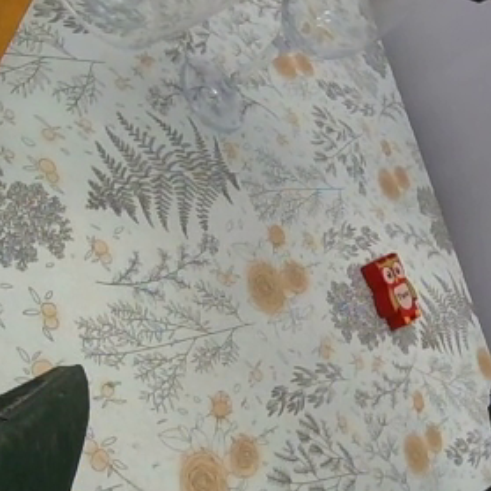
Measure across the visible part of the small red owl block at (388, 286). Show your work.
Physical size ≈ 6.8 cm
Opposite edges: (376, 261), (407, 324)
Apparent size = √((407 − 376)² + (324 − 261)²) = 70 px
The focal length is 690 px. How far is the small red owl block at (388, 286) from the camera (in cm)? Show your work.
Depth = focal length × physical size ÷ apparent size = 690 × 6.8 ÷ 70 = 67.0 cm
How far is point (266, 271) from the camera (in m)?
0.563
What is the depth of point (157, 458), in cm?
42.3
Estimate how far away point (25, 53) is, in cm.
44.7
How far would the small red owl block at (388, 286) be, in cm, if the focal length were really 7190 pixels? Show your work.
Depth = focal length × physical size ÷ apparent size = 7190 × 6.8 ÷ 70 = 698.5 cm
